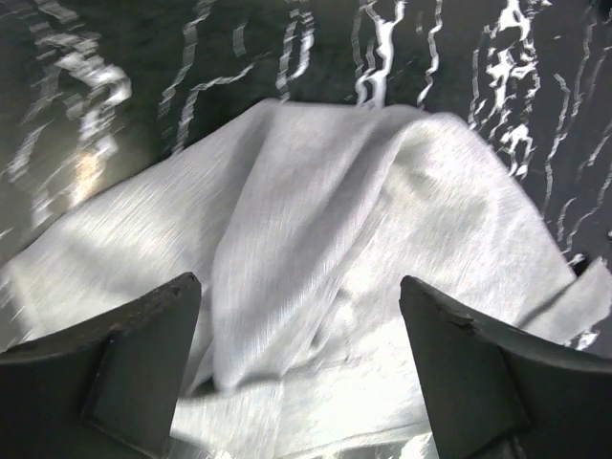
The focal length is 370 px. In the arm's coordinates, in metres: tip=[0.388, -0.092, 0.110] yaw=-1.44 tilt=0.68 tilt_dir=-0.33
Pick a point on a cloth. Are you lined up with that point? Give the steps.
Cloth: pixel (300, 212)
Spot straight below the gripper: (261, 234)
Error right in the picture: about 0.023 m
Error up in the picture: about 0.012 m
Picture right, in the arm's axes = (cos(yaw), sin(yaw)) = (cos(-1.44), sin(-1.44)) = (0.130, -0.991)
Picture up, in the arm's axes = (-sin(yaw), cos(yaw)) = (0.991, 0.130)
Move = error right * picture right + error up * picture up = 0.023 * (0.130, -0.991) + 0.012 * (0.991, 0.130) = (0.015, -0.021) m
New position = tip + move = (0.388, -0.092) + (0.015, -0.021) = (0.403, -0.113) m
Length of the move = sqrt(0.015^2 + (-0.021)^2) = 0.026 m
Lined up (within 0.02 m)? 0.026 >= 0.02, so no
